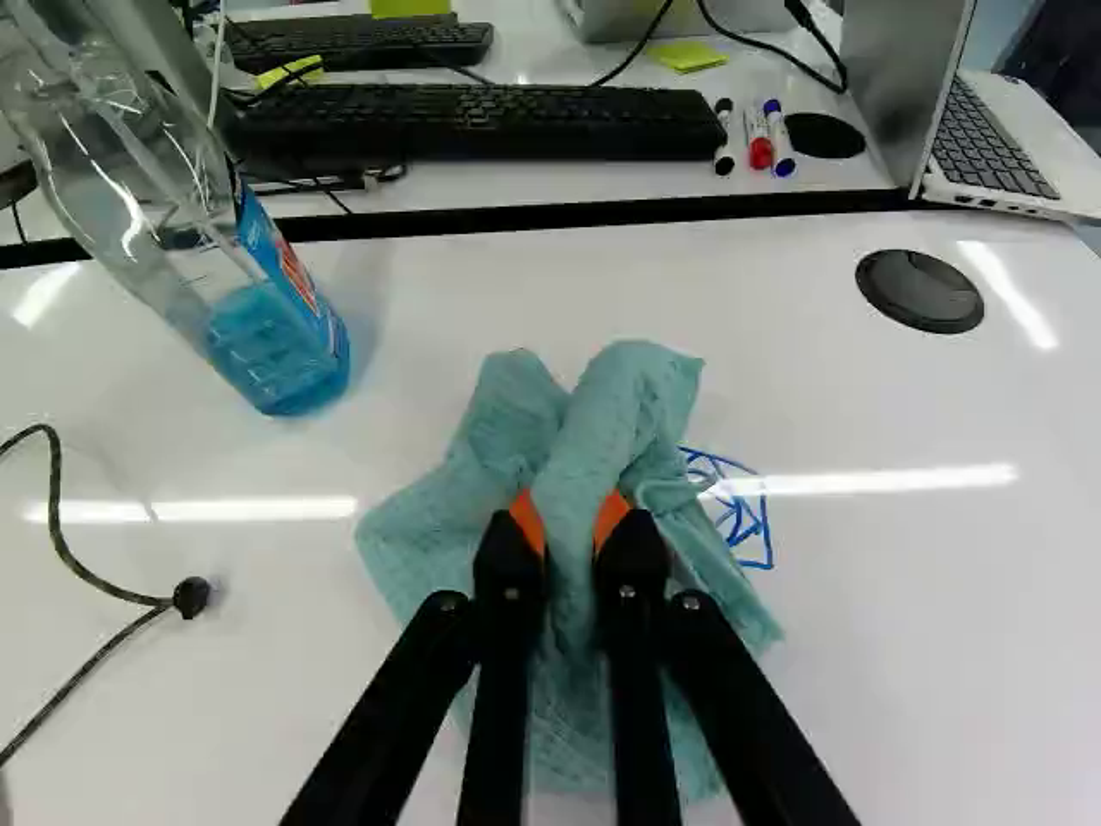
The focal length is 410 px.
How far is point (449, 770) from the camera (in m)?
0.160
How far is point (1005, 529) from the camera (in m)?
0.211
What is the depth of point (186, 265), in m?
0.158
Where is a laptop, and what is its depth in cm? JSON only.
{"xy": [969, 138], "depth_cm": 38.3}
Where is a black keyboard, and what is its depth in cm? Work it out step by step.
Location: (322, 129)
Opposite edges: (236, 129), (721, 129)
Apparent size = 721 - 236 = 485 px
Actual size: about 42.5 cm
Depth = focal length * actual size / apparent size = 410 * 42.5 / 485 = 35.9 cm
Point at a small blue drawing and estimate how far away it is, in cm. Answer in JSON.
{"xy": [744, 520], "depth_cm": 21.4}
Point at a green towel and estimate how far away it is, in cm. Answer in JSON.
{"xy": [525, 434], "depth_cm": 20.0}
